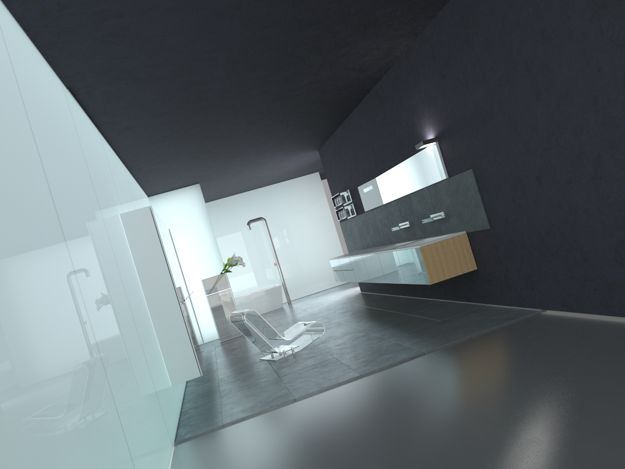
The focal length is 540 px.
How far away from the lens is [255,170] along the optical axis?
13.9 meters

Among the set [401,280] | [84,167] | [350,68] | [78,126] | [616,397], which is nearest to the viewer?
[616,397]

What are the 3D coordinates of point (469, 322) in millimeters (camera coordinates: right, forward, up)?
(1987, 6868, -970)

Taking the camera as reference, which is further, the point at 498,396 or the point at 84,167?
the point at 84,167

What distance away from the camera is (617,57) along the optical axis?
4334mm

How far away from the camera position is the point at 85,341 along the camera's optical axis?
3.28m

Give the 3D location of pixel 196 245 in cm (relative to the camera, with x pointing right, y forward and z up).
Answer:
(-281, 1316, 1)

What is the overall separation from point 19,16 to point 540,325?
557cm

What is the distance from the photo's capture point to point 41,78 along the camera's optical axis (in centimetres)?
439

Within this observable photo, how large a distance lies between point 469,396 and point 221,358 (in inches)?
256

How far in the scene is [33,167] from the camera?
10.8 ft

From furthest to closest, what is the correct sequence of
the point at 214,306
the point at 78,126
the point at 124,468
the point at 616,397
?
the point at 214,306 > the point at 78,126 > the point at 616,397 > the point at 124,468

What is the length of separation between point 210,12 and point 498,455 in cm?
425

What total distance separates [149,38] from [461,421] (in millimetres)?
4256

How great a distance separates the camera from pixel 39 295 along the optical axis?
266cm

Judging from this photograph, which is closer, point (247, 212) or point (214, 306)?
point (214, 306)

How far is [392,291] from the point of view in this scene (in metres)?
11.5

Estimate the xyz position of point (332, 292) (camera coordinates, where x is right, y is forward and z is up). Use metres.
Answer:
(0.60, 16.26, -1.38)

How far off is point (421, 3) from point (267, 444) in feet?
16.4

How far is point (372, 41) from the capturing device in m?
6.91

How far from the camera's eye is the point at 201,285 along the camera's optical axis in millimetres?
13129

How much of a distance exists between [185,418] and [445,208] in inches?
180
